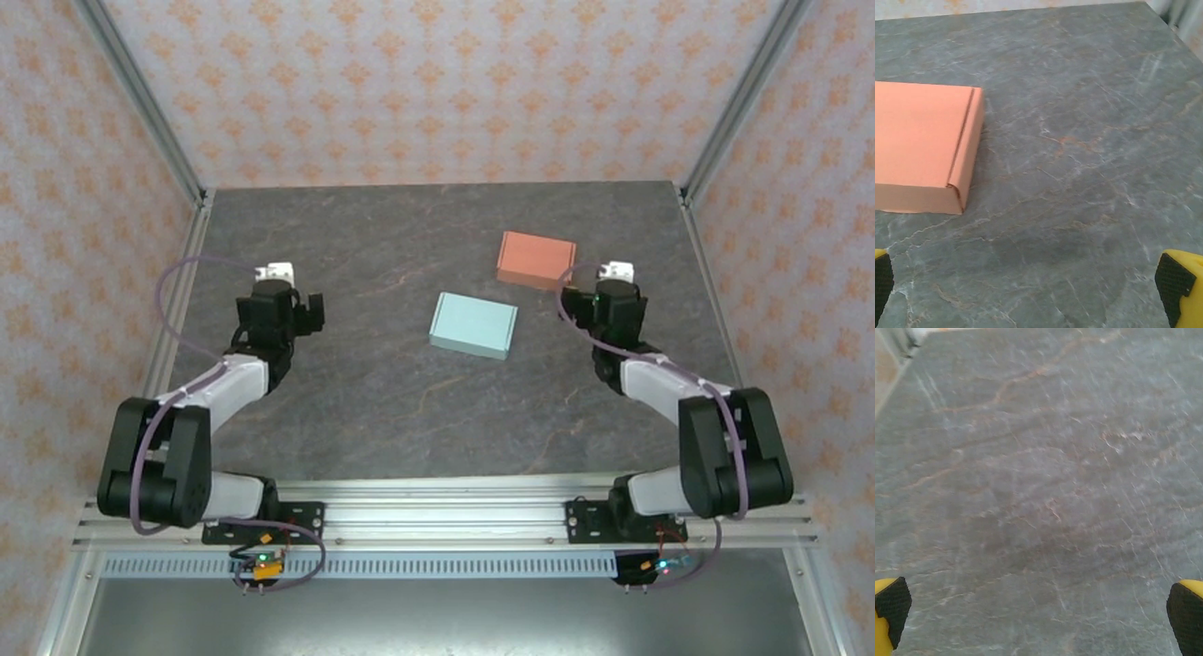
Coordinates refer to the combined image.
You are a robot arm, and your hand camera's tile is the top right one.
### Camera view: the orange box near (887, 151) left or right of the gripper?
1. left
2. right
1. left

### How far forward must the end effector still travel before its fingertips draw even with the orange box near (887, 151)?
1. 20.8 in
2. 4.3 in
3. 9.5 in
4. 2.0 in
2. 4.3 in

